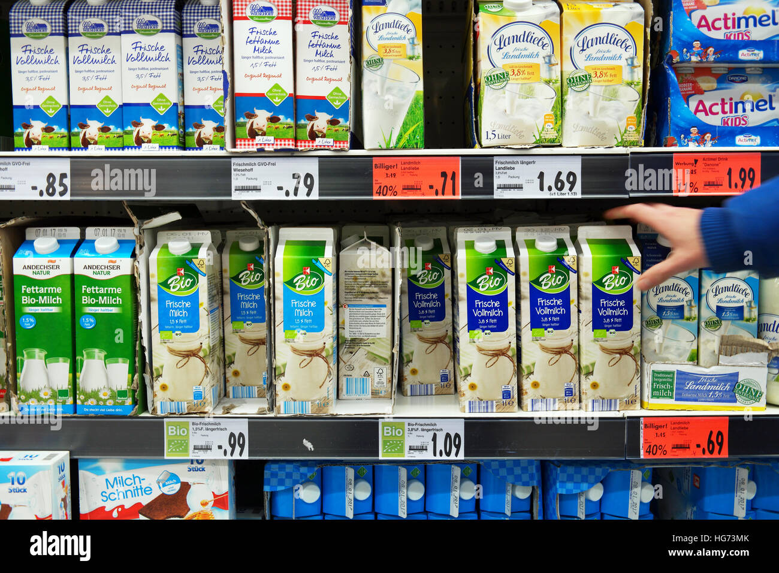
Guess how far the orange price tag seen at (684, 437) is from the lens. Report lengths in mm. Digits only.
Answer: 986
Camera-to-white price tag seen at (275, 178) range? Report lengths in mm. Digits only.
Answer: 962
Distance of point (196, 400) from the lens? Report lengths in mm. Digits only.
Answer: 1008
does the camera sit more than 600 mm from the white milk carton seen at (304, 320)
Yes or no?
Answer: Yes.
